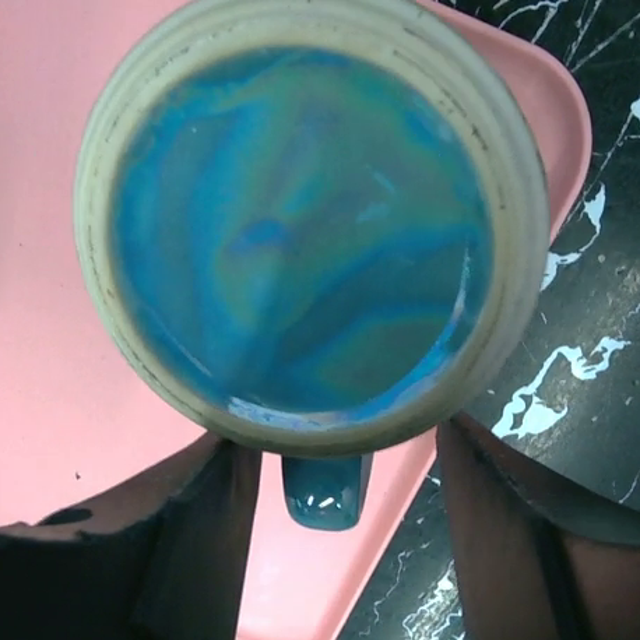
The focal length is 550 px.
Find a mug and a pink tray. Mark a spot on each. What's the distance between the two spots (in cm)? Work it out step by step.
Mug: pixel (310, 199), depth ≈ 8.6 cm
Pink tray: pixel (28, 418), depth ≈ 24.5 cm
Gap across the image ≈ 15.2 cm
Depth gap = 24.5 − 8.6 = 15.9 cm
Distance = √(gap across the image² + depth gap²) = √(15.2² + 15.9²) = 22.0 cm
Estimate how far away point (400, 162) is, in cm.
8.2
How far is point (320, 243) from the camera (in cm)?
8.7
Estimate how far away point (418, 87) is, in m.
0.078
